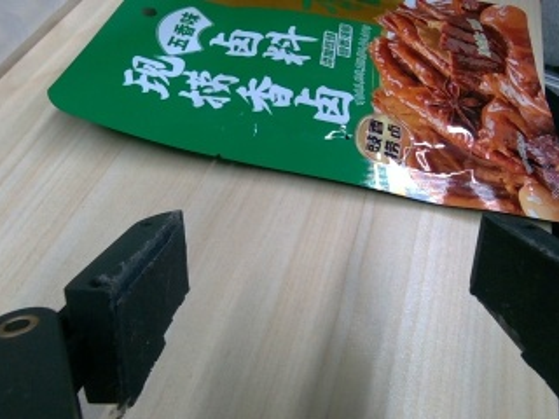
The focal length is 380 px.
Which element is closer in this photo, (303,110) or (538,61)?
(303,110)

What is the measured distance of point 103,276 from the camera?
0.07 metres

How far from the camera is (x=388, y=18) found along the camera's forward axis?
0.673 ft

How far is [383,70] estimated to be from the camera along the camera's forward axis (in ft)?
0.59

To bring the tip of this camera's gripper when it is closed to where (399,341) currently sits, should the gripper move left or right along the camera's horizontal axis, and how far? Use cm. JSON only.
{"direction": "right", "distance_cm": 2.7}

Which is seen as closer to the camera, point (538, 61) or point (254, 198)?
point (254, 198)

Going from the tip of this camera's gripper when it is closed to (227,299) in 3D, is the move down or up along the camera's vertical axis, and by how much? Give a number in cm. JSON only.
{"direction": "down", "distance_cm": 2.5}

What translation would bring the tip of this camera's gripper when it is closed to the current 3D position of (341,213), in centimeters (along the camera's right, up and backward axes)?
(1.0, 0.5, -4.5)

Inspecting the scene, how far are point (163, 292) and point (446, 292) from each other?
11.0 centimetres

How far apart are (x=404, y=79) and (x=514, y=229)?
4.82 inches

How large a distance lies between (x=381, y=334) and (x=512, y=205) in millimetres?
83

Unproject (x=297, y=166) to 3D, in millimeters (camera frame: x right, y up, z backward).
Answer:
(8, 18, -156)

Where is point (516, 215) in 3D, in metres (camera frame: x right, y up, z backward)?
(0.102, -0.003, -0.157)

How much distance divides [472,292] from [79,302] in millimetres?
86

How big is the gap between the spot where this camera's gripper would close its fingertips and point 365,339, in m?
0.05

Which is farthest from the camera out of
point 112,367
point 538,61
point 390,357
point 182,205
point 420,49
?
point 538,61

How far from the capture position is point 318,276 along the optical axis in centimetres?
14.2

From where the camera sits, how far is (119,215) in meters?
0.15

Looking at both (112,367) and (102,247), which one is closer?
(112,367)

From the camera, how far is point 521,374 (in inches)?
5.15

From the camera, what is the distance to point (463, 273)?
0.15m

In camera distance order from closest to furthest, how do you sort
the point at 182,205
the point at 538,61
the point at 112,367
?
the point at 112,367, the point at 182,205, the point at 538,61

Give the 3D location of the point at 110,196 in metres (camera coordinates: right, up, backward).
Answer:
(-0.066, 0.005, -0.150)

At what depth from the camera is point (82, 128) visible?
165 mm

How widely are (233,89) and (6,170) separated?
0.10 meters

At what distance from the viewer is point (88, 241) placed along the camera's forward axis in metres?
0.14
